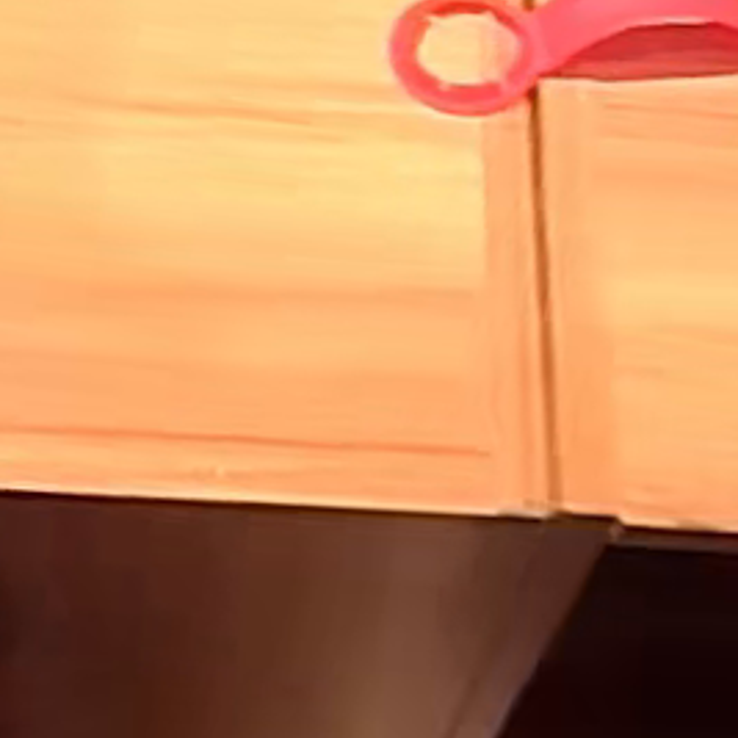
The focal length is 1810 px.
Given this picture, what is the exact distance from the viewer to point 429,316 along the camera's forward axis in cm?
43.7

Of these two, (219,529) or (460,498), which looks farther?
(219,529)

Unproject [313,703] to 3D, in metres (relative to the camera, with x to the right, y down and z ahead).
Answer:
(-0.022, 0.131, 0.724)

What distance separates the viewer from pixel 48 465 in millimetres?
411

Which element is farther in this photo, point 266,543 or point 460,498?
point 266,543

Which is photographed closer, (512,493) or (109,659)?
(512,493)

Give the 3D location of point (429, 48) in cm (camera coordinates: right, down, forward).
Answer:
(1.6, -8.3, 46.8)

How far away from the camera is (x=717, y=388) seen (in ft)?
1.425

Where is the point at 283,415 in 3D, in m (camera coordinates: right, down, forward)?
(-0.020, 0.011, 0.419)

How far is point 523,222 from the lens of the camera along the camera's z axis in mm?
451

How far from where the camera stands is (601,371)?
434 millimetres

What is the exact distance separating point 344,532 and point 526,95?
0.272 metres

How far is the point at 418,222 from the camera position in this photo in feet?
1.470

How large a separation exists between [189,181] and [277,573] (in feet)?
0.935

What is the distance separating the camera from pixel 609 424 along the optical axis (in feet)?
1.403

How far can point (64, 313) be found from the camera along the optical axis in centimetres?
42.7

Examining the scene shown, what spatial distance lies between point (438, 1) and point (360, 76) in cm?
3.3

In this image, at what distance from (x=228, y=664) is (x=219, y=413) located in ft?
1.049

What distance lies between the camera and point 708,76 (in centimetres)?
47.7

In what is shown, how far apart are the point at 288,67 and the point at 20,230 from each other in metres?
0.083

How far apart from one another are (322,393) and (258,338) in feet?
0.069

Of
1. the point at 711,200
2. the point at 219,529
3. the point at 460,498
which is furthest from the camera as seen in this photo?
the point at 219,529

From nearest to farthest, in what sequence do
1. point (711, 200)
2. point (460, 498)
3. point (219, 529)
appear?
point (460, 498)
point (711, 200)
point (219, 529)
